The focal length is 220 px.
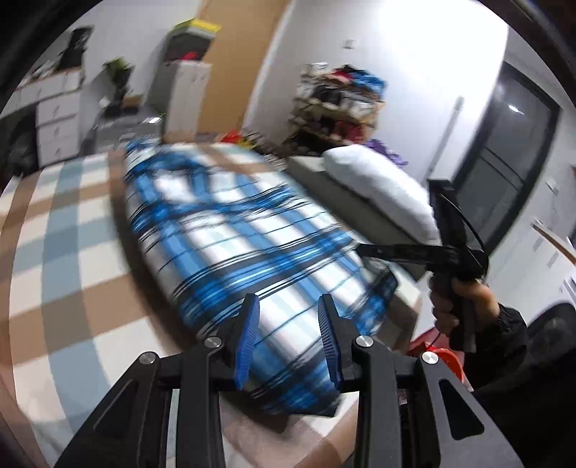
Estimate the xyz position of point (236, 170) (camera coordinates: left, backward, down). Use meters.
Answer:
(0.115, -0.466, -0.168)

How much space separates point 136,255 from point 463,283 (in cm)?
35.0

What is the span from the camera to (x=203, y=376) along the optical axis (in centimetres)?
5.9

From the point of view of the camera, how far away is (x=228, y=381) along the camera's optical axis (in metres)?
0.064

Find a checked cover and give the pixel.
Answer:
(61,252)

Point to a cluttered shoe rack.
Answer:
[334,104]

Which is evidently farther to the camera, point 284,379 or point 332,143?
point 332,143

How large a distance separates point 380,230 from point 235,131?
217.8 centimetres

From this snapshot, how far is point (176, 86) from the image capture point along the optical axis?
1.030 m

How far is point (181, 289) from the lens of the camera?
0.166 meters

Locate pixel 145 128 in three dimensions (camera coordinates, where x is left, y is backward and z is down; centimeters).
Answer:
(82.1, -94.7, -67.6)

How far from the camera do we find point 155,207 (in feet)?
0.664

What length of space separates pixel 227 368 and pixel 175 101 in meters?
1.627

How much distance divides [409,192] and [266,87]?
6.944 feet

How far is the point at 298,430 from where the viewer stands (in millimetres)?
140

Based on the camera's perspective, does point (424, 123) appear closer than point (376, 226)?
No

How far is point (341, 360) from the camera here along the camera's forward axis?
71mm

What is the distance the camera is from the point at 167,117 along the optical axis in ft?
3.797

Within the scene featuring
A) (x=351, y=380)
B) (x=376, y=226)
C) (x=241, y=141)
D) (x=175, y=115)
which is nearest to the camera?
(x=351, y=380)
